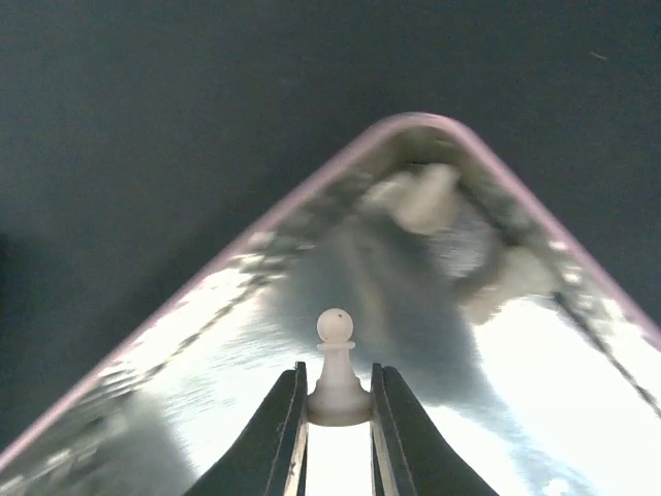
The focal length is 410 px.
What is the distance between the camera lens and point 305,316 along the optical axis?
0.453 feet

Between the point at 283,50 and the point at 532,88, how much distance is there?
8.5 centimetres

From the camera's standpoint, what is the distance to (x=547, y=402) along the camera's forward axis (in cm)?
12.0

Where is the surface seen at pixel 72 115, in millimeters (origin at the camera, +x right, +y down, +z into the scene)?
(-105, -55, 165)

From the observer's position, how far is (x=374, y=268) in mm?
133

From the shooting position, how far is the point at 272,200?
0.144 metres

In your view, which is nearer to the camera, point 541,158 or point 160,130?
point 541,158

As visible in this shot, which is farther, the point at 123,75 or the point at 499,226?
the point at 123,75

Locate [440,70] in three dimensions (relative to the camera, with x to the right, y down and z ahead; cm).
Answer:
(3.8, -5.9, 13.2)

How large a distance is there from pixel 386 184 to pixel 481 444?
0.087m

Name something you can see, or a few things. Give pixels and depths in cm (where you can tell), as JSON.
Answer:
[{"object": "white pawn", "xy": [336, 370], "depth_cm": 9.1}, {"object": "pink tray", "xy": [310, 196]}]

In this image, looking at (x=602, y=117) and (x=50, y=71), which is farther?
(x=50, y=71)

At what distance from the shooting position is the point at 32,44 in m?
0.171

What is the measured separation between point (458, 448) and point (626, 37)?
0.135m

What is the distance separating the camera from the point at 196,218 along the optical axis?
15.1cm

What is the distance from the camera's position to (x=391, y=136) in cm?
9.1

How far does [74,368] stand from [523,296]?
0.555ft

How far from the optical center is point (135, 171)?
0.516 ft
